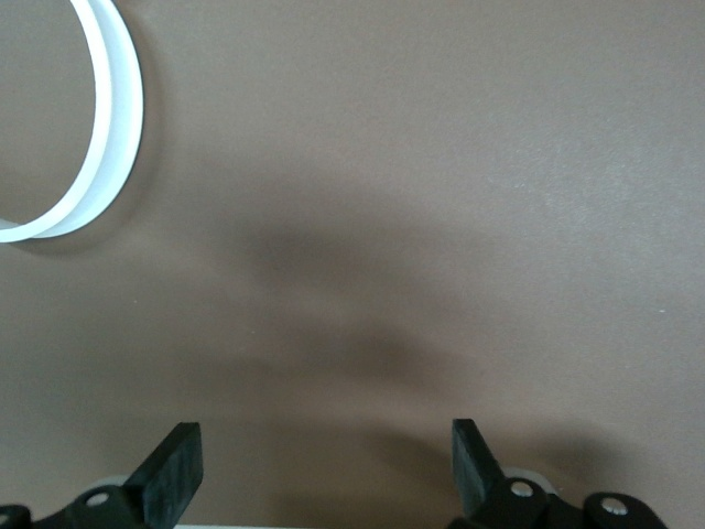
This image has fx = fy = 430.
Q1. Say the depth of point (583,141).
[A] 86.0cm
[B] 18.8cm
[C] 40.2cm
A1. [B]

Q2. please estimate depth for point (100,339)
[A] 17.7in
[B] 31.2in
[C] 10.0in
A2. [C]

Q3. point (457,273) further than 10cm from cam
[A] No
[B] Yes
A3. [B]

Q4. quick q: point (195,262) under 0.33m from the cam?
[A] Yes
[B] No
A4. [A]

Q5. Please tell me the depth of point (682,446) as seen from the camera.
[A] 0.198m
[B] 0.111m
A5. [A]

